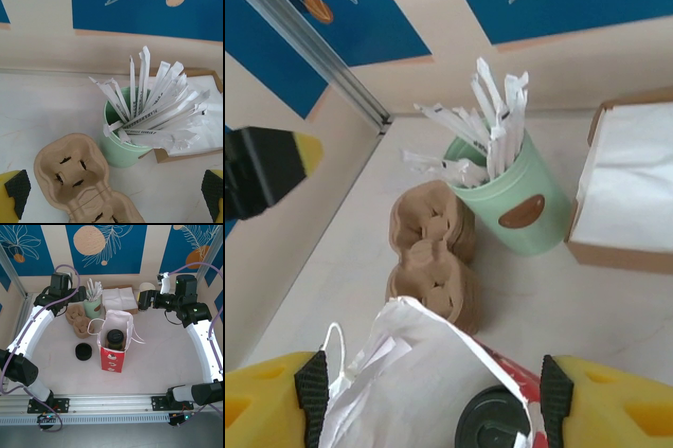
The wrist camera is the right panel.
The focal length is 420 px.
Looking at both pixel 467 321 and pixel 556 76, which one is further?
pixel 556 76

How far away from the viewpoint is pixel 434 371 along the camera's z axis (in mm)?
347

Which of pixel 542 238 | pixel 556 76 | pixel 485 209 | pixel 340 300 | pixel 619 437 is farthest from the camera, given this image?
pixel 340 300

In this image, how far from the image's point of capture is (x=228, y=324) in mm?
798

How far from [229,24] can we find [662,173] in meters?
0.727

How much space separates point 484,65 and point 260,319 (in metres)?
0.694

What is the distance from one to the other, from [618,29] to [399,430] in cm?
49.8

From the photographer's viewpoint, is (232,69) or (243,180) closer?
(243,180)

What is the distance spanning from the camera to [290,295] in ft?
2.575

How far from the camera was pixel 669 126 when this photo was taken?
48.6 centimetres

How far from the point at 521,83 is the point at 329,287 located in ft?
1.636

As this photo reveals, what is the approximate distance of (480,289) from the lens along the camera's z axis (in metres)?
0.563

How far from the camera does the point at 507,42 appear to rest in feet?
1.958

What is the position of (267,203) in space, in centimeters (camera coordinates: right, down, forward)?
(-13.3, -1.5, 29.7)

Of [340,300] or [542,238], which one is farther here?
[340,300]

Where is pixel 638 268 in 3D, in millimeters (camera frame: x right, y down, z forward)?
(205, 48, 459)

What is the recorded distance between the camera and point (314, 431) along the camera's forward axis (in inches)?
3.38

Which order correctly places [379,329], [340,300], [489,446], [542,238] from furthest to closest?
[340,300] → [542,238] → [489,446] → [379,329]

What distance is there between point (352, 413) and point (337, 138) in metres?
0.712

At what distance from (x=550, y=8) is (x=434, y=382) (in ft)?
1.492

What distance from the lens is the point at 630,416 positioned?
0.070 m

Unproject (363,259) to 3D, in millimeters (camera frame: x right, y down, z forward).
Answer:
(-151, 61, 726)

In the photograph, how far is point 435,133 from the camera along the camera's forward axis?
0.804 meters
